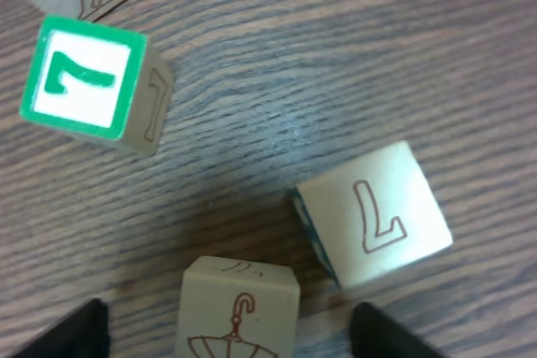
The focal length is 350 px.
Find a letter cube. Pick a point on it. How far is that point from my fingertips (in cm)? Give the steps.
Where the fingertips would meet: pixel (237, 319), depth ≈ 9.5 cm
Letter cube: pixel (99, 82), depth ≈ 9.1 cm
Forward = object depth - fingertip depth = 9.1 - 9.5 = -0.4 cm
Right of the fingertips ≈ -3.6 cm
Down from the fingertips ≈ -6.3 cm
Total distance = √(forward² + right² + down²) = √((-0.4)² + (-3.6)² + (-6.3)²) = 7.3 cm
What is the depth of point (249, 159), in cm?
11.8
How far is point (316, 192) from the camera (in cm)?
8.7
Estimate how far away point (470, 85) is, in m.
0.115
